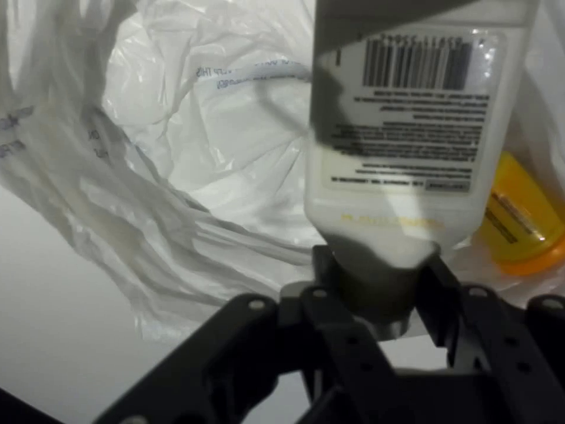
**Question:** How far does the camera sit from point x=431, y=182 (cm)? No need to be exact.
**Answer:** It's roughly 12cm from the lens.

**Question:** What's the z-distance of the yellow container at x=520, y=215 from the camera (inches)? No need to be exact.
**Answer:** The camera is 9in from the yellow container at x=520, y=215.

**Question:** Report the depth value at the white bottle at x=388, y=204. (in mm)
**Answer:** 128mm, roughly.

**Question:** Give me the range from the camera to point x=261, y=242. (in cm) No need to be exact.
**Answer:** 29cm.

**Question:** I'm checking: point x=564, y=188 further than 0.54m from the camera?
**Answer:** no

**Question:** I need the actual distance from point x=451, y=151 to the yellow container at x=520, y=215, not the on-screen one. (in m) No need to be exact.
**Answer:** ~0.13m

